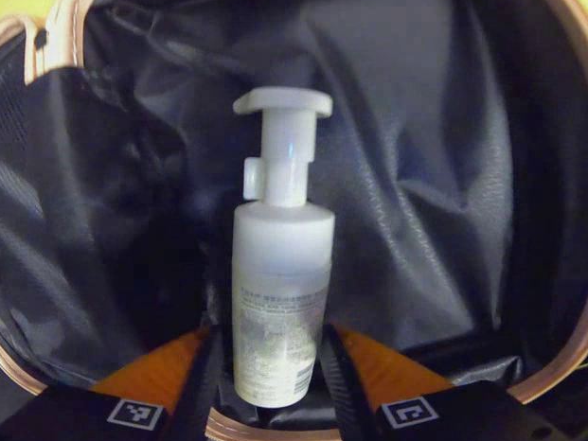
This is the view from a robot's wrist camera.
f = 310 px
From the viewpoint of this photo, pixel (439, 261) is 15.2 cm away.
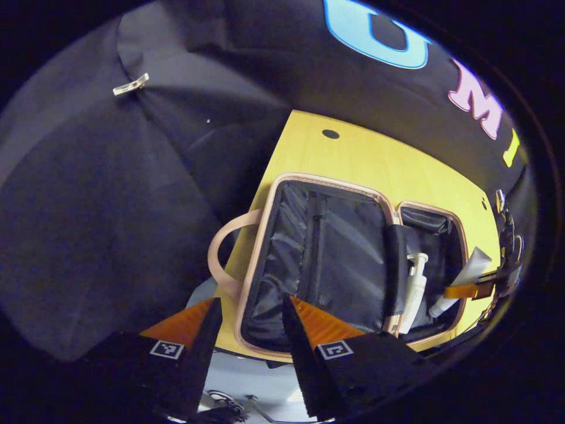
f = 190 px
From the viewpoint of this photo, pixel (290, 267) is 24.5 cm away.
